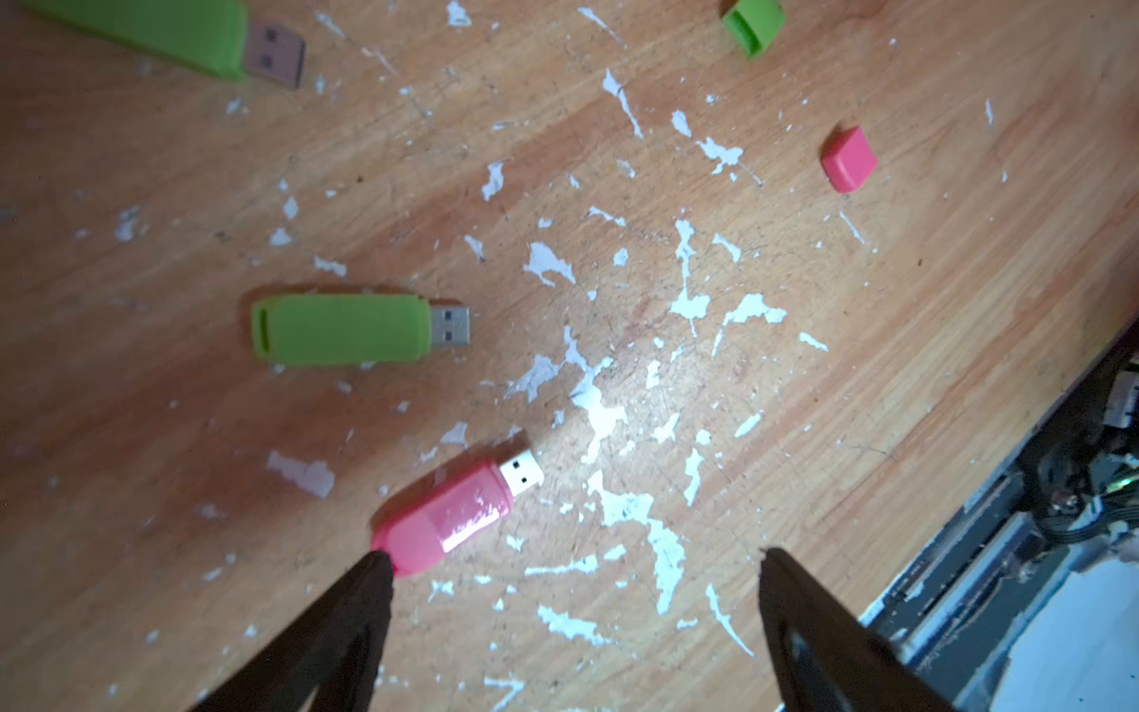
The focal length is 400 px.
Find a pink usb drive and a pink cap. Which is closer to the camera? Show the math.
Pink usb drive: at (460, 508), depth ≈ 12.7 cm
Pink cap: at (848, 161), depth ≈ 16.3 cm
Comparison: 12.7 < 16.3
Closer to the camera: pink usb drive
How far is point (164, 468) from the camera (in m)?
0.11
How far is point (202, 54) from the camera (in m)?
0.10
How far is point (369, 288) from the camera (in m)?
0.12
